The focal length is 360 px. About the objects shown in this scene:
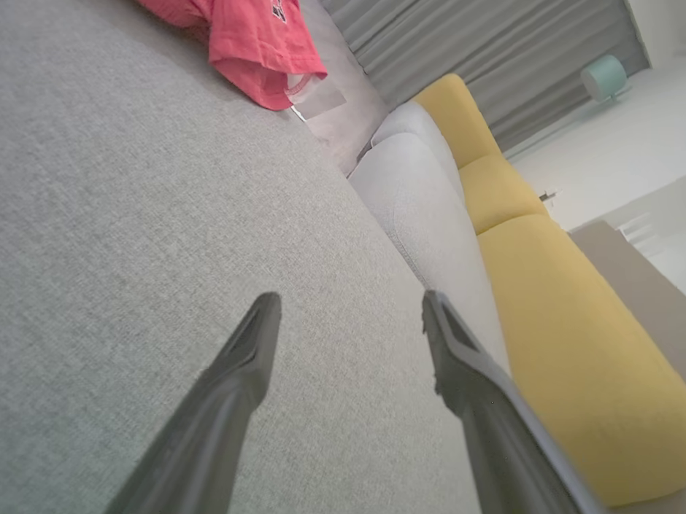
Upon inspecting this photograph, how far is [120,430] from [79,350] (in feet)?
0.11

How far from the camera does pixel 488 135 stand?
2.78 meters

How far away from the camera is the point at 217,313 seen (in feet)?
0.58

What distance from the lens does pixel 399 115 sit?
2.20m

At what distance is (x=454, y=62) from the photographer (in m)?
3.32

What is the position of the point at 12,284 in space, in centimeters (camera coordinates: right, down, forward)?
(-11.4, 0.9, 12.0)

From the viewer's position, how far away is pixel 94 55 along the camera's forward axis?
0.20 m

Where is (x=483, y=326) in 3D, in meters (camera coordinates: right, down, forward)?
(0.313, 0.156, 0.777)

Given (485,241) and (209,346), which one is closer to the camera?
(209,346)

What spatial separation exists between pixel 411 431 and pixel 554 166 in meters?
2.88

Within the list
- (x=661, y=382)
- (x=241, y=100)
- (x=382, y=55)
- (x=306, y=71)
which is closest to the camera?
(x=241, y=100)

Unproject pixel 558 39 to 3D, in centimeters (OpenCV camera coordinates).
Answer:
(189.6, -191.7, 309.8)

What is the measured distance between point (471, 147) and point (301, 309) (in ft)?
9.25

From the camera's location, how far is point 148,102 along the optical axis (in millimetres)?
210

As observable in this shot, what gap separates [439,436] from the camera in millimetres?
289

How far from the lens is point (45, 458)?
4.25 inches

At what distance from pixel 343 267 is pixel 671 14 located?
4276 millimetres

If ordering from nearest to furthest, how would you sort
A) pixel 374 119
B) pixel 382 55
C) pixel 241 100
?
1. pixel 241 100
2. pixel 374 119
3. pixel 382 55

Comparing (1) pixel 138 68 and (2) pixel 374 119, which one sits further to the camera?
(2) pixel 374 119

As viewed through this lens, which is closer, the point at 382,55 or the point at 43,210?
the point at 43,210

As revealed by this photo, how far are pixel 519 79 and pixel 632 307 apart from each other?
2800 mm

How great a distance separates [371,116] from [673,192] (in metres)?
1.89

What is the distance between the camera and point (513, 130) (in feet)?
11.47
